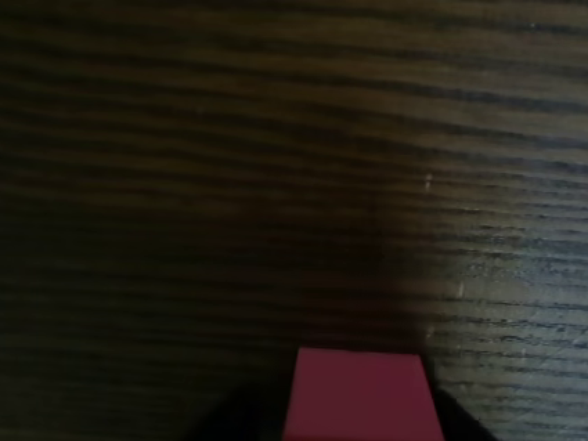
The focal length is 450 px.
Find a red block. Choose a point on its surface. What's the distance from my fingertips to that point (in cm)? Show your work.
Where the fingertips would meet: at (337, 415), depth ≈ 9.7 cm
Red block: at (363, 430), depth ≈ 7.3 cm
Ahead = object depth − fingertip depth = 7.3 − 9.7 = -2.4 cm
Right of the fingertips ≈ 0.4 cm
Down from the fingertips ≈ -0.6 cm
Straight-line distance = √(ahead² + right² + down²) = √((-2.4)² + 0.4² + (-0.6)²) = 2.5 cm
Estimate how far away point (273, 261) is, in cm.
9.0
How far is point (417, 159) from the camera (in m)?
0.084
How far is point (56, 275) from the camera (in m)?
0.091
